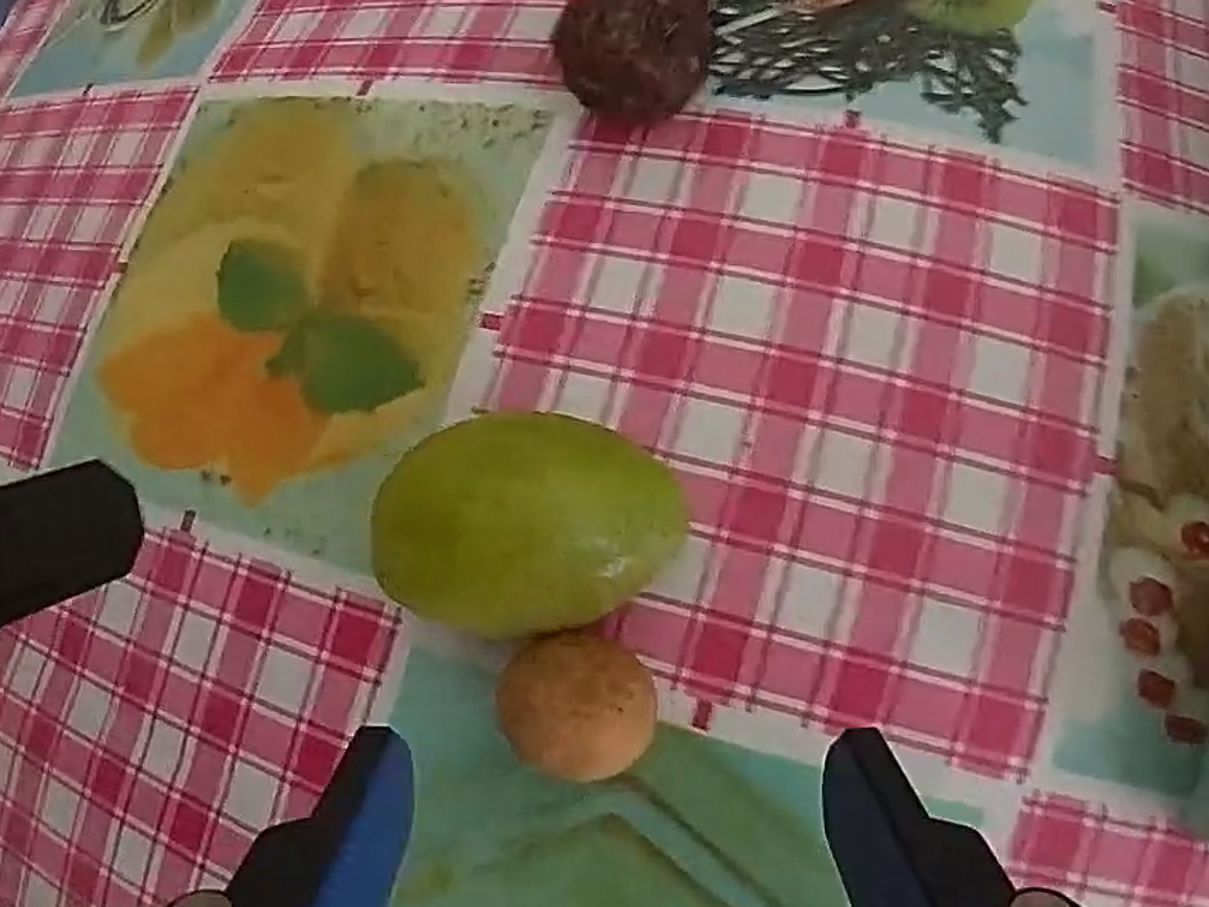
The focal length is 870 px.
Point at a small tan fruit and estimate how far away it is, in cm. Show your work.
Pixel: (576, 705)
Endpoints: (499, 724), (656, 688)
Apparent size = sqrt((656 - 499)**2 + (724 - 688)**2) = 161 px
True size ~ 2.7 cm
Distance from the camera = focal length * true size / apparent size = 870 * 2.7 / 161 = 14.6 cm
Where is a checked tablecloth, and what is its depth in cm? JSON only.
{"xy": [842, 345], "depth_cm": 16.2}
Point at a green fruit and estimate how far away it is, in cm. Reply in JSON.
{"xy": [531, 524], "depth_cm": 13.5}
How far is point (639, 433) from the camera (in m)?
0.168
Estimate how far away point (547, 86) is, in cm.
19.0
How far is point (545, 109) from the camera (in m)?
0.188
